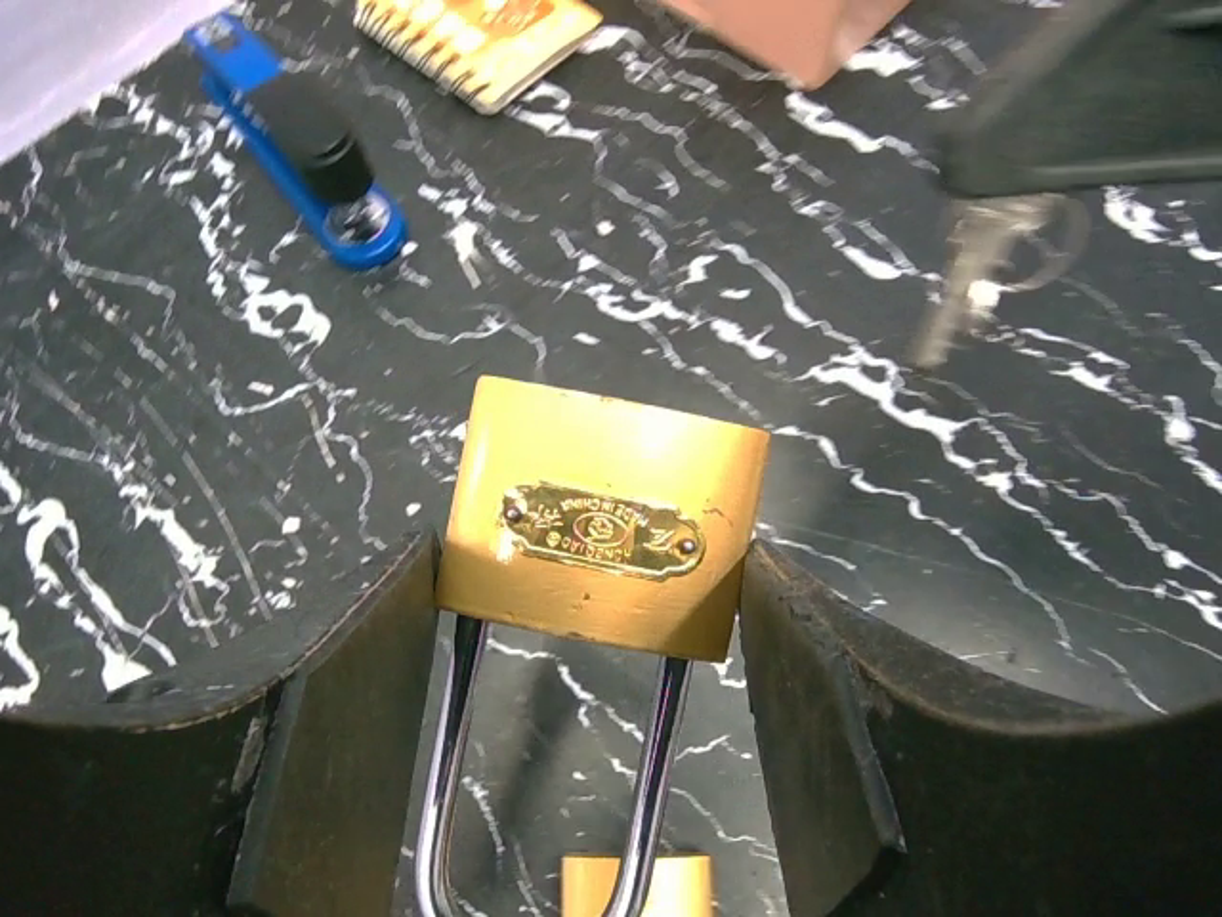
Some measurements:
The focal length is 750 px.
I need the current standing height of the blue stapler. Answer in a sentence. It's 2.3 in tall.
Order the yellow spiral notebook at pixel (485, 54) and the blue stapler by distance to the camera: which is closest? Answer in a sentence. It looks like the blue stapler is nearer.
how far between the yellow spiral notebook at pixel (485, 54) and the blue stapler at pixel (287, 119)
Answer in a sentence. It comes to 4.7 in.
